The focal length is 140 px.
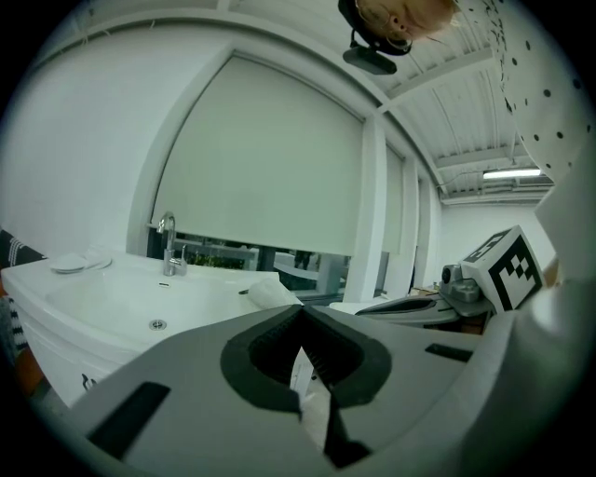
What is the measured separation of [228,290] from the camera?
504 mm

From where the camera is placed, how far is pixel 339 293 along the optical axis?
160.1 centimetres

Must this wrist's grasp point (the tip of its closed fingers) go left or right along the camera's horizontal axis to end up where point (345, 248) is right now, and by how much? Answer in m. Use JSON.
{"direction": "right", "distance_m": 0.402}

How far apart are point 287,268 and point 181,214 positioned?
1253 millimetres

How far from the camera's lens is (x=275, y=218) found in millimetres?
898

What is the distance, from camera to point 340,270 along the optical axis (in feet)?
5.225

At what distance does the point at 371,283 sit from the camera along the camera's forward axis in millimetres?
1181

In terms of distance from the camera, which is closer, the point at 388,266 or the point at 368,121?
the point at 368,121

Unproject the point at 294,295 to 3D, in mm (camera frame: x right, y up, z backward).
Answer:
(-19, -222, -492)

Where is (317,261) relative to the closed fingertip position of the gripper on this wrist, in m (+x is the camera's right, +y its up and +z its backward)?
(0.201, -0.261, -1.570)

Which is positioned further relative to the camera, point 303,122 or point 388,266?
point 388,266

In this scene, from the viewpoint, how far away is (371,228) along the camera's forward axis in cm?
116.6

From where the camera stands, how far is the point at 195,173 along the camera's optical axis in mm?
654

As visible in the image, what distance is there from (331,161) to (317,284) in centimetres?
133.5

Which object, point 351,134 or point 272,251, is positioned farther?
point 351,134

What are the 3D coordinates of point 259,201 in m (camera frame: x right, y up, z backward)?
(-0.253, 0.211, -0.843)

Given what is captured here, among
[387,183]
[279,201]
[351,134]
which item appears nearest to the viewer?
[279,201]

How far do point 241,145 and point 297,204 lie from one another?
1.764ft

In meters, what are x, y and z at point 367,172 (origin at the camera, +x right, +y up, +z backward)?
(0.673, 0.627, -1.255)

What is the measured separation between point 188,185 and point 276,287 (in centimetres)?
73.3

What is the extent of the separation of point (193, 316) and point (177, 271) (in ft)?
0.927

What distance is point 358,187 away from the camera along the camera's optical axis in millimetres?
1272

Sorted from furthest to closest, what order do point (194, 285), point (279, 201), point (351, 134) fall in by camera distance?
point (351, 134)
point (279, 201)
point (194, 285)

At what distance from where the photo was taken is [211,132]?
2.192 ft

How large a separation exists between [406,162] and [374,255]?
5.715 feet

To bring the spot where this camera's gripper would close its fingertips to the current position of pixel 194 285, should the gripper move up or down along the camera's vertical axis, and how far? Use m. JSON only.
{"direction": "down", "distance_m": 0.144}

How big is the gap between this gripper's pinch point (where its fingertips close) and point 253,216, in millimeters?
798
